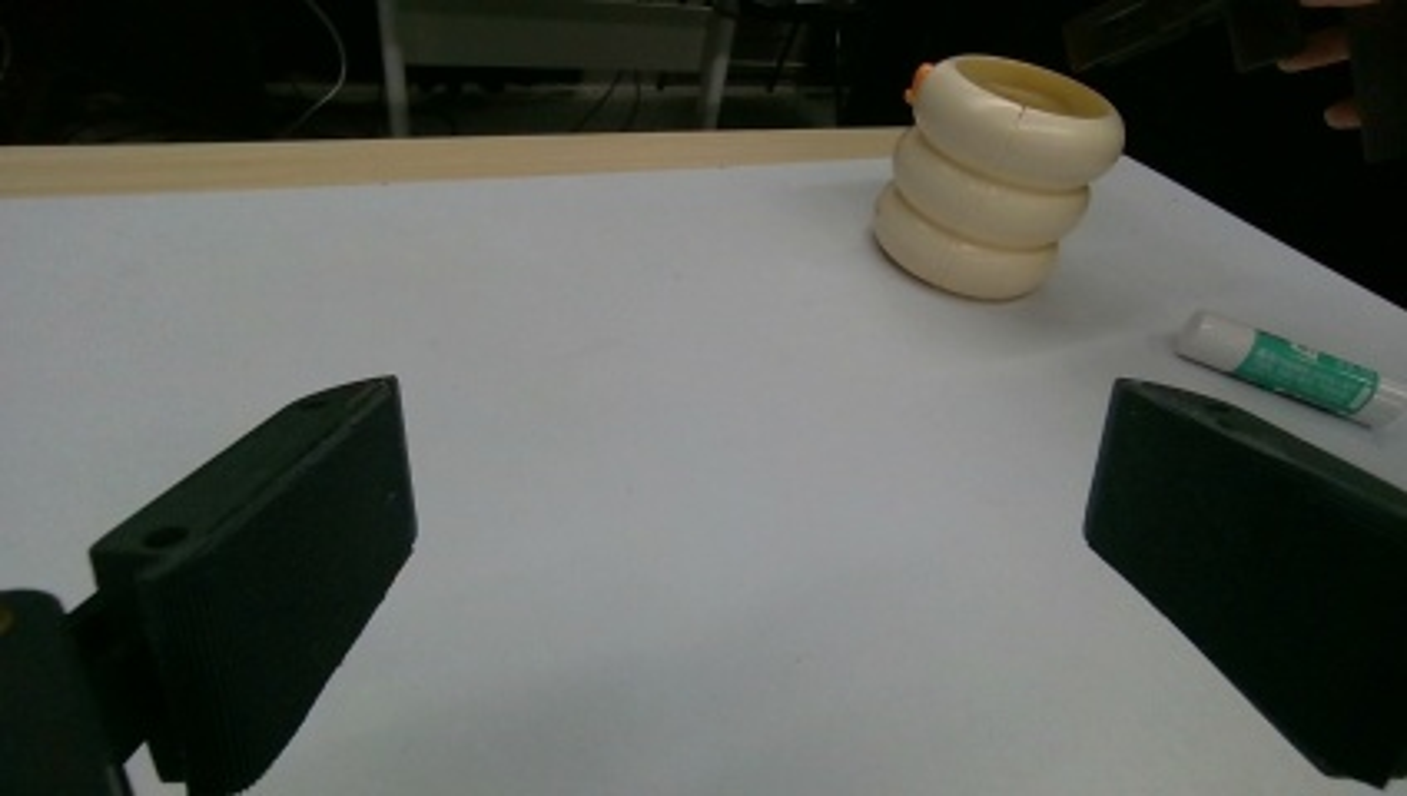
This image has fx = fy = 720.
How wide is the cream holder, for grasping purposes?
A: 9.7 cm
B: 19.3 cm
A
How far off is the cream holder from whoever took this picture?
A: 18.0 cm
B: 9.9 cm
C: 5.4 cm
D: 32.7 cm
D
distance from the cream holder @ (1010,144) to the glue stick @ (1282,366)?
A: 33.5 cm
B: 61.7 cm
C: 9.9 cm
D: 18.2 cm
D
